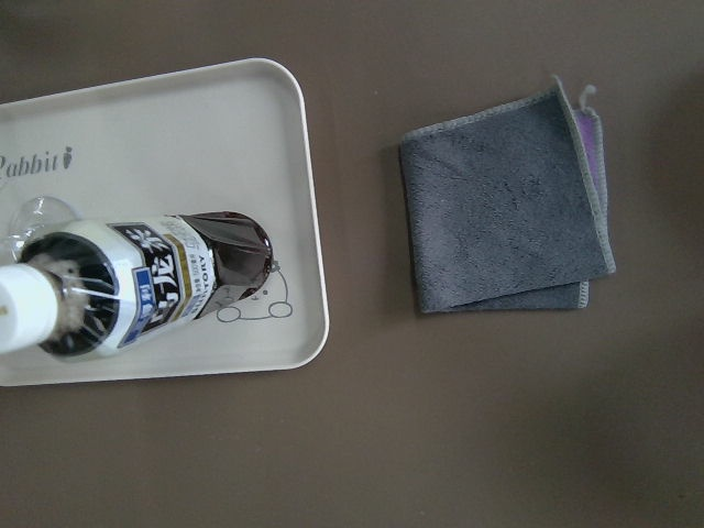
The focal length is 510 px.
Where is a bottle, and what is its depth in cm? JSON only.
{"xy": [94, 288], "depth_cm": 20.5}
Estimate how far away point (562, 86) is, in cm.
33.0
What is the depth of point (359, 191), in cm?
36.1
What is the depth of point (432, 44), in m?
0.342
